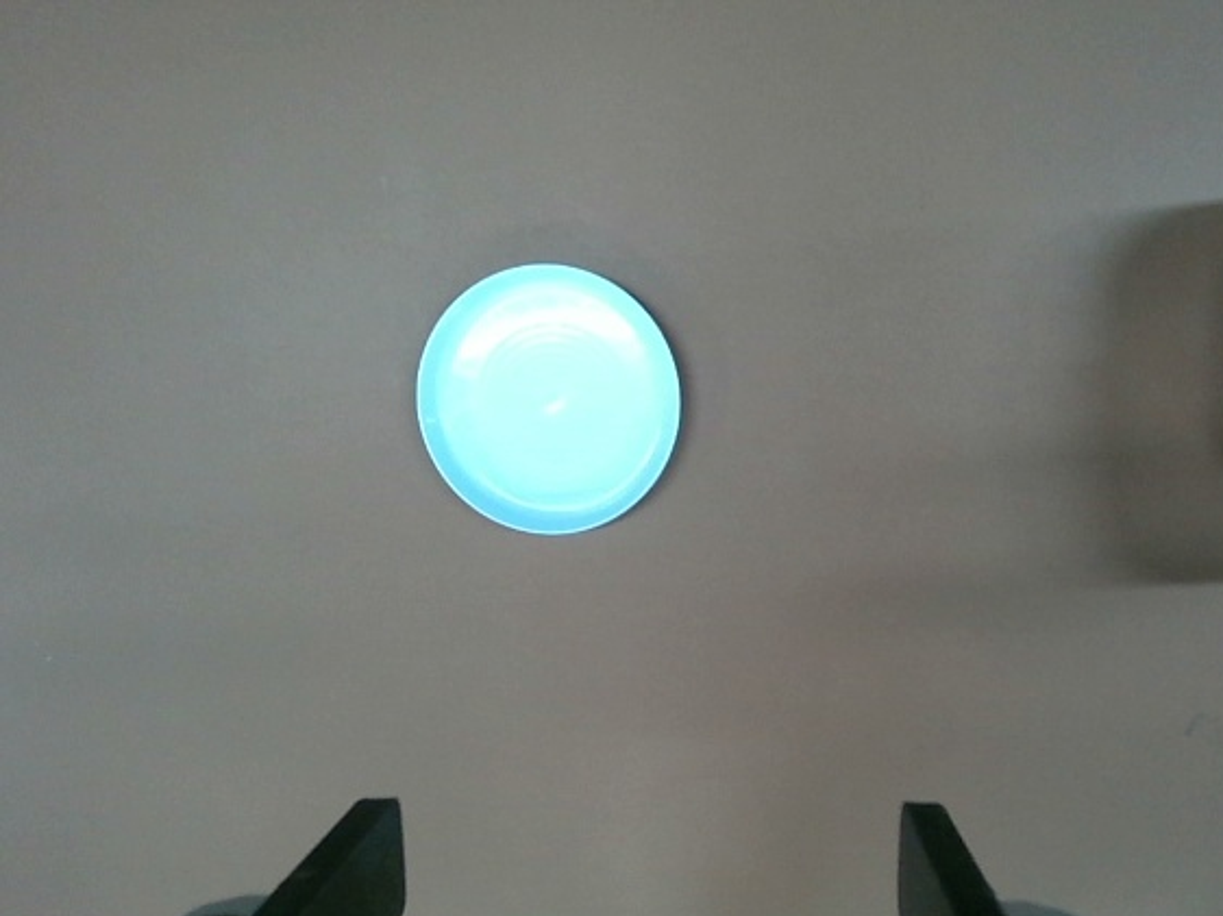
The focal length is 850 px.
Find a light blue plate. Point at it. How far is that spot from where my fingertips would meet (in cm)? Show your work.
Where the fingertips would meet: pixel (650, 850), depth ≈ 16.4 cm
Light blue plate: pixel (549, 397), depth ≈ 59.4 cm
Forward = object depth − fingertip depth = 59.4 − 16.4 = 43.0 cm
Right of the fingertips ≈ -9.8 cm
Down from the fingertips ≈ -15.7 cm
Total distance = √(forward² + right² + down²) = √(43.0² + (-9.8)² + (-15.7)²) = 46.8 cm
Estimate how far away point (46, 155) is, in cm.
58.8
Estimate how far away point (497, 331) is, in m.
0.586
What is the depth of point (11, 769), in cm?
68.0
